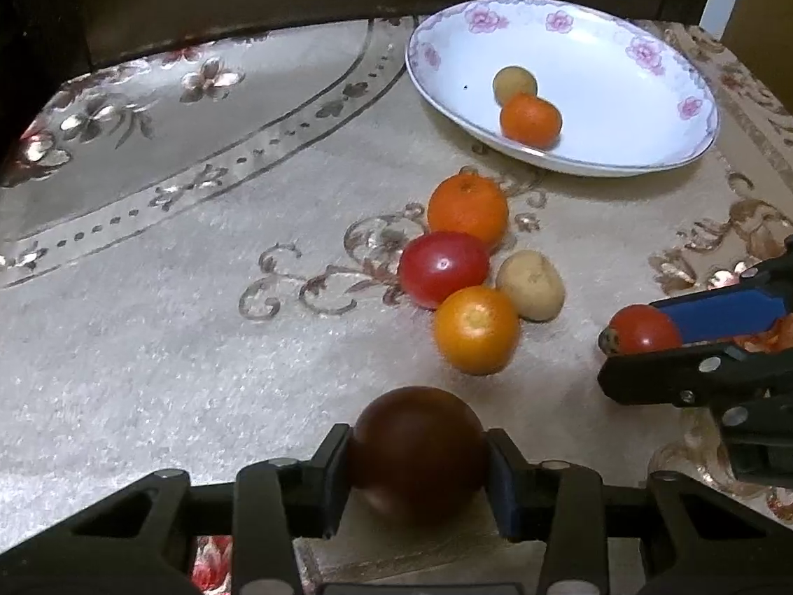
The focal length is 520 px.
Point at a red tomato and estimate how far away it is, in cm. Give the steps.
Position in the image: (439, 265)
Opposite edges: (401, 286), (482, 243)
Size in pixels = √((482 - 401)² + (286 - 243)²) = 92 px
True size ≈ 3.5 cm
Distance from the camera = focal length × true size / size in pixels = 520 × 3.5 / 92 = 19.8 cm
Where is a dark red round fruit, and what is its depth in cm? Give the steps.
Position in the image: (416, 449)
Opposite edges: (417, 386), (417, 523)
Size in pixels = 523 - 386 = 137 px
True size ≈ 3.6 cm
Distance from the camera = focal length × true size / size in pixels = 520 × 3.6 / 137 = 13.7 cm
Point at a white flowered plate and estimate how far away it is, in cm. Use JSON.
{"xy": [637, 110], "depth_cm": 28.1}
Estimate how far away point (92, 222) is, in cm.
22.4
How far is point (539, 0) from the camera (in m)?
0.306
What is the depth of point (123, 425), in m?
0.172
